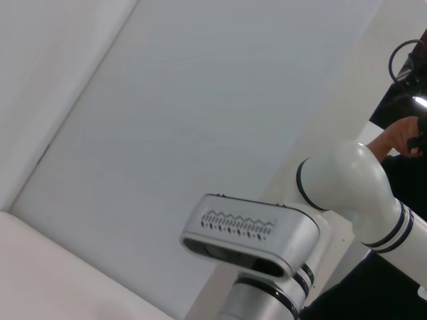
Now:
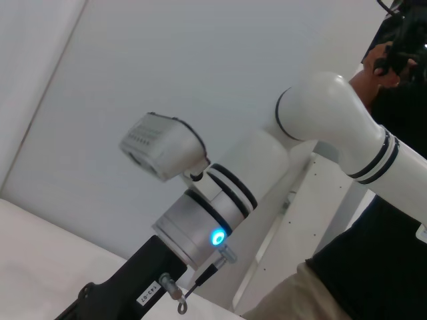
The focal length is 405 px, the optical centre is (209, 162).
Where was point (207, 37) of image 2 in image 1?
[224, 79]
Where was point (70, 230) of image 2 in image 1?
[73, 251]
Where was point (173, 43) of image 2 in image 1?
[193, 82]
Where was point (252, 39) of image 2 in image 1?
[267, 85]
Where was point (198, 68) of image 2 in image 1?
[214, 107]
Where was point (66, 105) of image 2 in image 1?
[85, 130]
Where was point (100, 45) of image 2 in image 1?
[124, 78]
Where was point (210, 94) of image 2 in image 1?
[223, 132]
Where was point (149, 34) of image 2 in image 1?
[171, 72]
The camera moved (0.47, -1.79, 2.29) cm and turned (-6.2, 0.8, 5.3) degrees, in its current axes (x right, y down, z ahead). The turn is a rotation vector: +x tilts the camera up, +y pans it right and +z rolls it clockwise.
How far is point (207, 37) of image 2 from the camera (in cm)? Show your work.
Match in image 1: (224, 79)
Lens distortion: small
Corrected for the turn = (224, 79) rotated by (6.2, -0.8, -5.3) degrees = (209, 31)
Parallax in y = 31 - 37 = -6 px, too small to triangulate
Depth by eye: about 69.4 cm
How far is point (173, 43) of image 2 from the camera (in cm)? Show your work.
Match in image 1: (193, 82)
Lens distortion: small
Corrected for the turn = (193, 82) rotated by (6.2, -0.8, -5.3) degrees = (177, 37)
Parallax in y = 37 - 43 = -6 px, too small to triangulate
Depth by eye: about 69.6 cm
